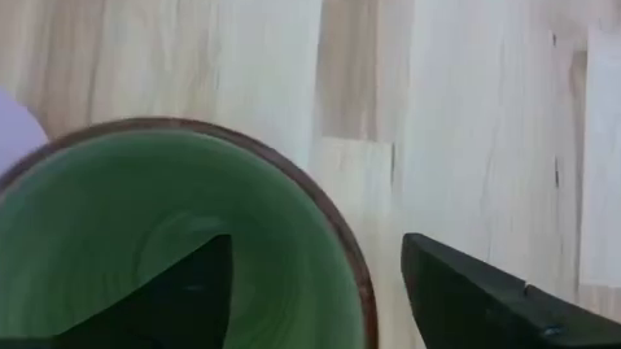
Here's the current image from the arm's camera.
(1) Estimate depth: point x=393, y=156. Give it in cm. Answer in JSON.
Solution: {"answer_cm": 19.7}
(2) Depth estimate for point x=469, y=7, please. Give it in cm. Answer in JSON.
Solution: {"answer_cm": 20.8}
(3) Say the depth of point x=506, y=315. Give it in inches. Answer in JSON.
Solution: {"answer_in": 2.6}
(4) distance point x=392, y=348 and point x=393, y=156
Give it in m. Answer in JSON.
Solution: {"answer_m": 0.086}
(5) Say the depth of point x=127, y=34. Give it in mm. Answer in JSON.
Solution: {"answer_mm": 184}
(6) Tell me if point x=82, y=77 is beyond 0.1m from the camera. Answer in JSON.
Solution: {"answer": true}
